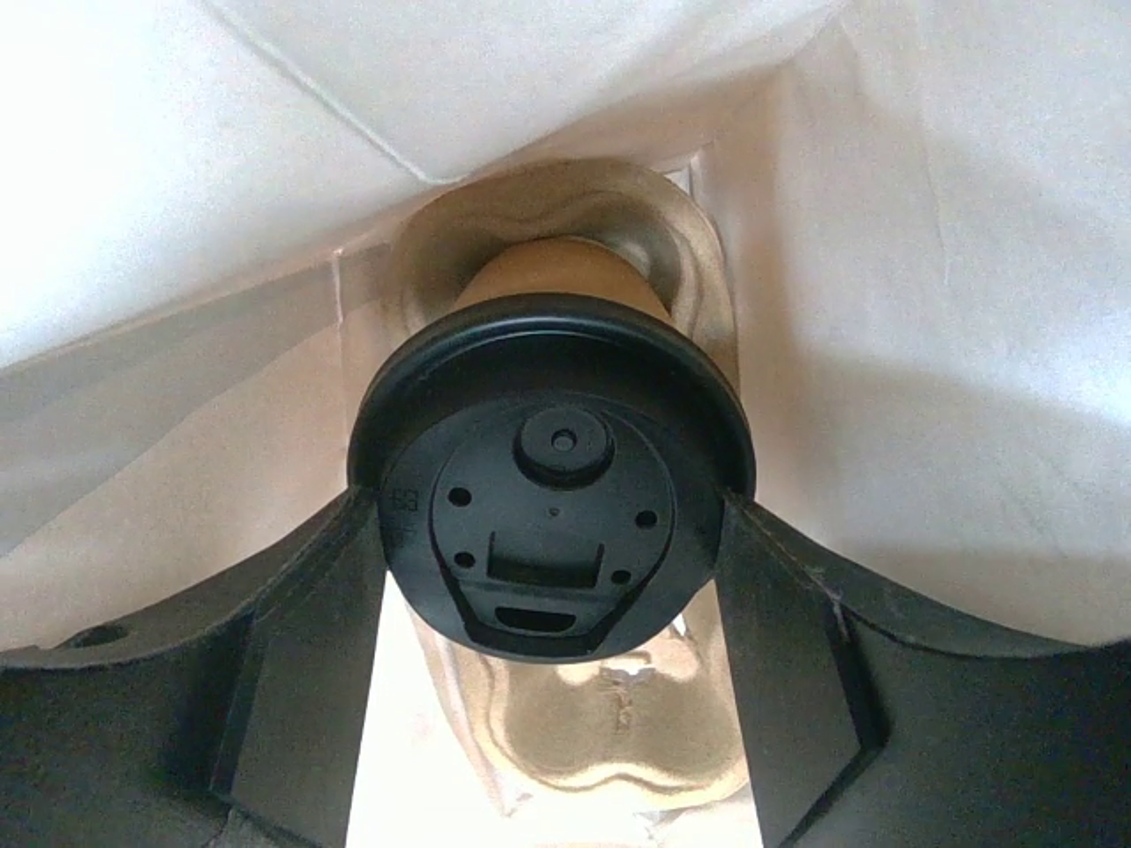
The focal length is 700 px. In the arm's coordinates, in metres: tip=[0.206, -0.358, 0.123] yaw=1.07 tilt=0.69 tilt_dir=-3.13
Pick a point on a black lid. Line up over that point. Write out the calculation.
Black lid: pixel (552, 470)
Where the gripper would land: (551, 512)
Offset right in the picture ≈ 0.000 m
Offset up in the picture ≈ 0.010 m
Picture right, in the arm's axes = (cos(yaw), sin(yaw)) = (cos(1.07), sin(1.07)) = (0.480, 0.877)
Picture up, in the arm's axes = (-sin(yaw), cos(yaw)) = (-0.877, 0.480)
Move = offset right × picture right + offset up × picture up = 0.000 × (0.480, 0.877) + 0.010 × (-0.877, 0.480) = (-0.009, 0.005) m
Target = tip + move = (0.206, -0.358) + (-0.009, 0.005) = (0.197, -0.353) m
Length of the move = √((-0.009)² + 0.005²) = 0.010 m
Lined up already (within 0.02 m)? 0.010 < 0.02, so yes
